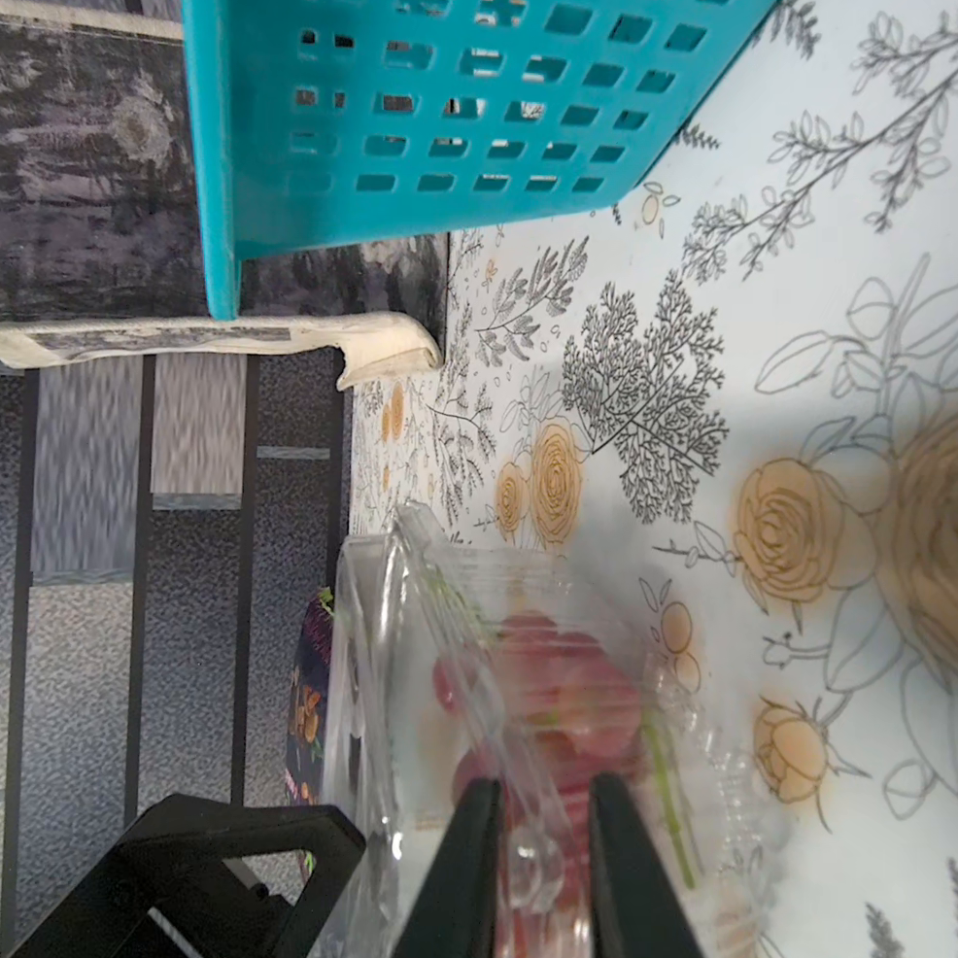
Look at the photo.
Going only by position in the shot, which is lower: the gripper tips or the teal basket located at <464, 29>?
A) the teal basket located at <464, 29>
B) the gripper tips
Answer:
B) the gripper tips
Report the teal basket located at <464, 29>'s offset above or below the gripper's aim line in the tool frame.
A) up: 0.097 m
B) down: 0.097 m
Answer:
A) up: 0.097 m
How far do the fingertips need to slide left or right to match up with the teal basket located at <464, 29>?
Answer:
left: 0.013 m
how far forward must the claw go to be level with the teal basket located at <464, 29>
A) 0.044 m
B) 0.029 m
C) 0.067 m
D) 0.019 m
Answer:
C) 0.067 m
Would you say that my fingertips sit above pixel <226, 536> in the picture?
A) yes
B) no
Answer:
B) no
